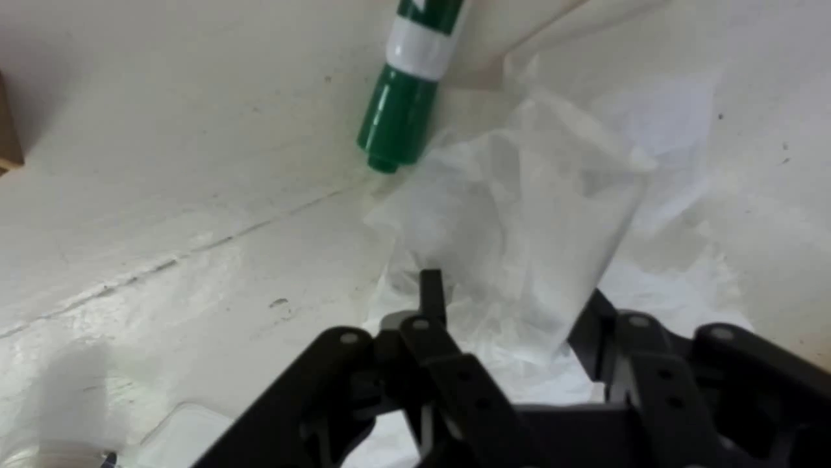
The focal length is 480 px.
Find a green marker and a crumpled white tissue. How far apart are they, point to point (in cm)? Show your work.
Green marker: pixel (402, 110), depth: about 12.5 cm
Crumpled white tissue: pixel (520, 214), depth: about 15.7 cm
Gap across the image: about 4.6 cm
Depth gap = 15.7 - 12.5 = 3.2 cm
Total distance = sqrt(gap across the image^2 + depth gap^2) = sqrt(4.6^2 + 3.2^2) = 5.6 cm
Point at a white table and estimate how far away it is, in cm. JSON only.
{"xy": [162, 162], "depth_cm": 13.6}
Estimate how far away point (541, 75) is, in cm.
14.3
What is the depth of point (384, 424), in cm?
21.1
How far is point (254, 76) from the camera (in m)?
0.128
